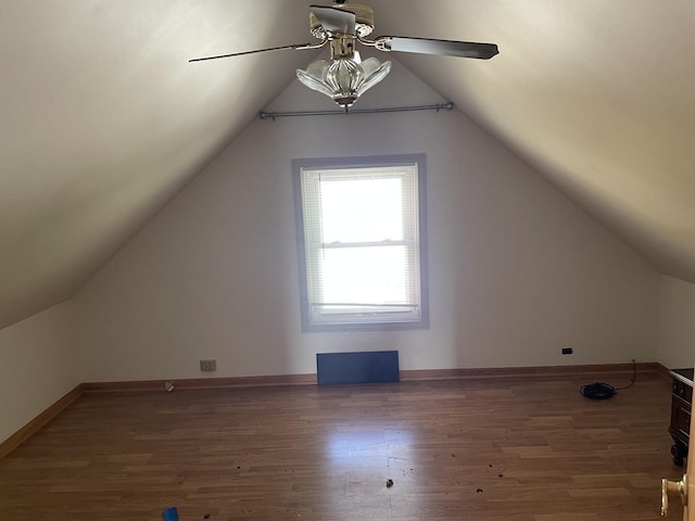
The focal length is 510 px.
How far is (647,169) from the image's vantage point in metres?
2.19

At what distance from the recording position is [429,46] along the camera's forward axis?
1589 millimetres

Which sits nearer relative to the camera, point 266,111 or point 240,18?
point 240,18

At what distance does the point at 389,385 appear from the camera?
14.2 ft

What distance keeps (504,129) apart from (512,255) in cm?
117

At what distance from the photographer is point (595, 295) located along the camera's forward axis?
4.26 meters

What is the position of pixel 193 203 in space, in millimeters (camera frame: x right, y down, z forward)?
(-1268, -470, 4223)

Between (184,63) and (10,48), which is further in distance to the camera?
(184,63)

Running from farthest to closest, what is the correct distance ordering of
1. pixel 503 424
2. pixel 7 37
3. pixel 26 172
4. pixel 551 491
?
pixel 503 424
pixel 551 491
pixel 26 172
pixel 7 37

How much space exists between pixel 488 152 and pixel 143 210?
271cm

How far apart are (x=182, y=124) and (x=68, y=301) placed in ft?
7.83

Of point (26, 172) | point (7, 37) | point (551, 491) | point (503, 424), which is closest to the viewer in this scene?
point (7, 37)

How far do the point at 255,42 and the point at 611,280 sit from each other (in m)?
3.38

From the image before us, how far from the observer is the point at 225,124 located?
3492 mm

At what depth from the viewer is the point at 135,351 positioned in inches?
174

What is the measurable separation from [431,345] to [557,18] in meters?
3.22

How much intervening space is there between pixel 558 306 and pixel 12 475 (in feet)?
13.6

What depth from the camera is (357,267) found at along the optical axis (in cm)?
434

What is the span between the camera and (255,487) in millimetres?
3033

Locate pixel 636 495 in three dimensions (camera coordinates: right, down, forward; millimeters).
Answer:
(1590, 1291, 2811)

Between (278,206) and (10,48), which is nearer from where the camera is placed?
(10,48)

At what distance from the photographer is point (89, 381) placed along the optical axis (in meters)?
4.47

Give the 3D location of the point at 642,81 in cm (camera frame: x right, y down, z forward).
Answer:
(89, -54, 154)
